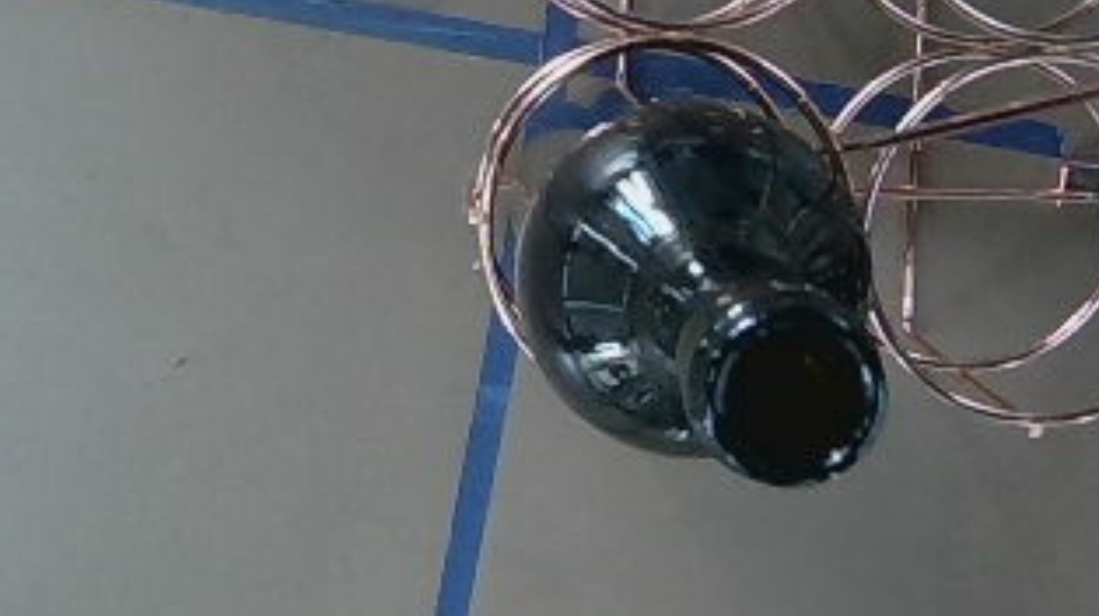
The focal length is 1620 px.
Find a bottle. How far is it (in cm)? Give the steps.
Pixel: (691, 246)
Opposite edges: (662, 451), (763, 116)
Apparent size = sqrt((763 - 662)^2 + (451 - 116)^2) = 350 px
Real size ≈ 7.0 cm
Distance = focal length * real size / apparent size = 1620 * 7.0 / 350 = 32.4 cm
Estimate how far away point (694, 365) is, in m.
0.234
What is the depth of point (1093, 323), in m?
0.482
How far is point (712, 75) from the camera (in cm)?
46.3
